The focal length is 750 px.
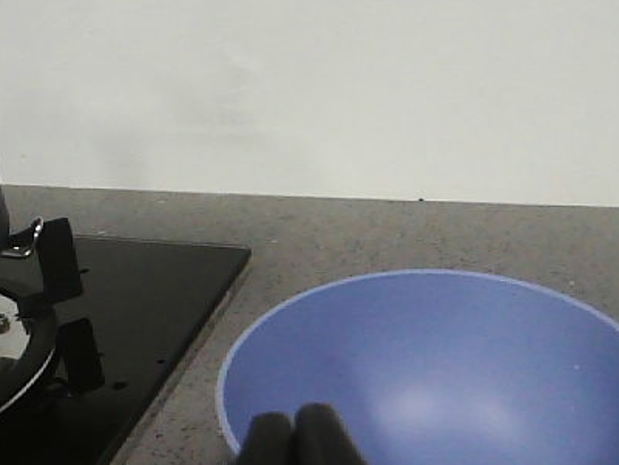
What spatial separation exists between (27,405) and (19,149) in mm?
341

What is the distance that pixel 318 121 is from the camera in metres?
0.58

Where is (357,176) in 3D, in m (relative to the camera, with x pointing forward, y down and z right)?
(0.588, -0.043, 0.037)

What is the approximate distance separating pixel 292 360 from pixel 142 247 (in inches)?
9.39

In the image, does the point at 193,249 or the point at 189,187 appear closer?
the point at 193,249

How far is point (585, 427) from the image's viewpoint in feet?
0.91

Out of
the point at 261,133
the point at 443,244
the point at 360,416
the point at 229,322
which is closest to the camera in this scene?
the point at 360,416

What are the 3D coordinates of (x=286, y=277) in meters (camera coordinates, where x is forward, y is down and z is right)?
(0.481, 0.029, -0.015)

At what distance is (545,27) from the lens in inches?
20.20

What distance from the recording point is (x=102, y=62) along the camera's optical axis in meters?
0.59

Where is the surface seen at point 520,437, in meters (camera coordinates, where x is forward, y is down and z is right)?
(0.301, 0.082, 0.084)

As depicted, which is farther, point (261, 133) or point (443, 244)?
point (261, 133)

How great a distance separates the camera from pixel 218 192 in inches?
24.42

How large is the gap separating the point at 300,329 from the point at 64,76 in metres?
0.39

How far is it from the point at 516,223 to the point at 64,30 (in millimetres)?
371

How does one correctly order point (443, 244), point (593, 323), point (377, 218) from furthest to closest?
point (377, 218) > point (443, 244) > point (593, 323)

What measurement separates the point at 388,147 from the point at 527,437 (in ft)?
1.02

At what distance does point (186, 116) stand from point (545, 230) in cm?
28.5

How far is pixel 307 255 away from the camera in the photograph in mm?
504

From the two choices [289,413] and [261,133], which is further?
[261,133]

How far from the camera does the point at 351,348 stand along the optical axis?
0.34 metres

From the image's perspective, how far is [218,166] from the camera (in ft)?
2.00

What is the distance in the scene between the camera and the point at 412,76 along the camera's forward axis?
0.55 meters
